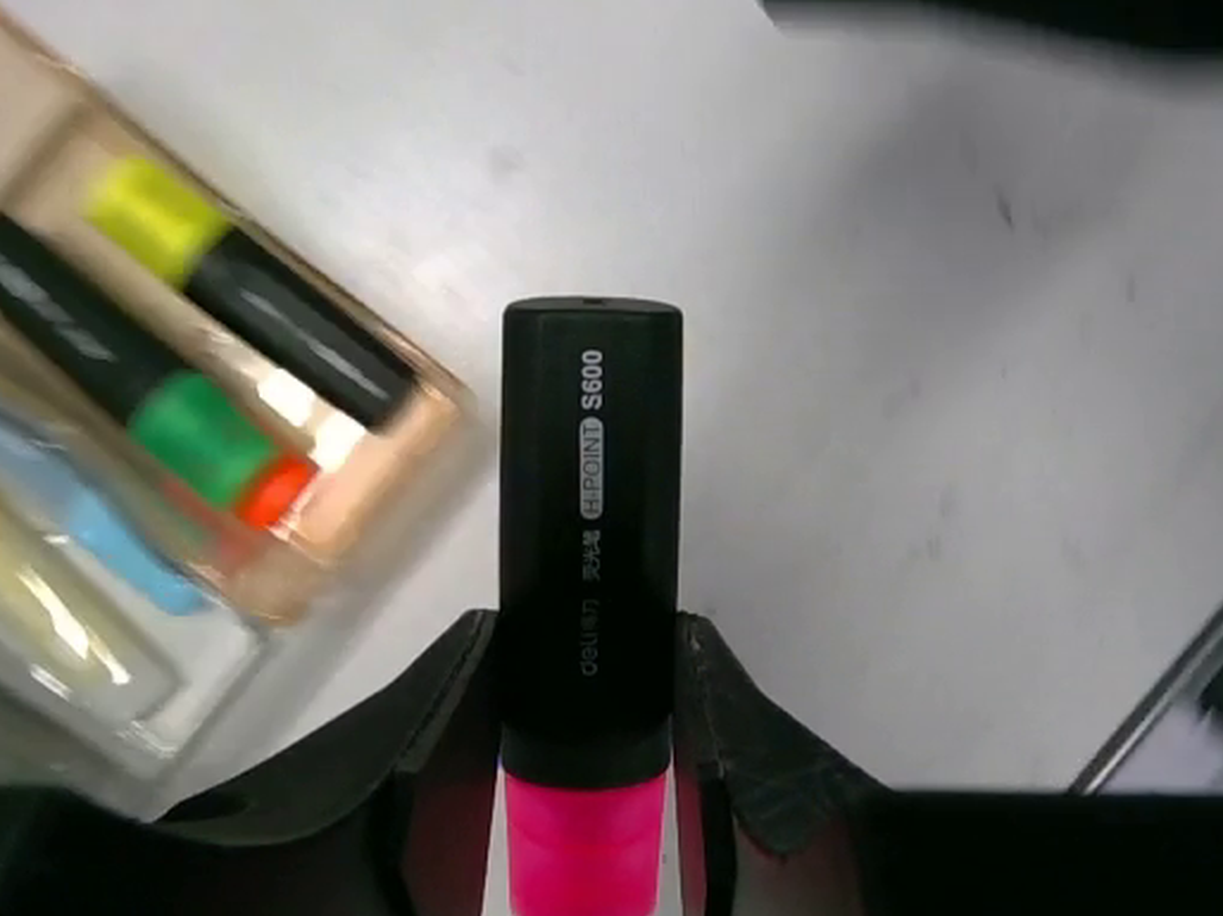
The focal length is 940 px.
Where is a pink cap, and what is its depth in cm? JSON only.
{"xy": [584, 848], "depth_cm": 14.3}
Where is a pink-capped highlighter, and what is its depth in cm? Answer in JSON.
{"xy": [588, 365], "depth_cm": 11.8}
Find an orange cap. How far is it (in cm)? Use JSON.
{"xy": [289, 474], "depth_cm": 28.3}
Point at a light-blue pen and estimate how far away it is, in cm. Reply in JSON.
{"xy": [24, 462], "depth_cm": 28.4}
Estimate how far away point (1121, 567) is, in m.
0.33
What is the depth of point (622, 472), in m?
0.12
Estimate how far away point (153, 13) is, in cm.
27.4
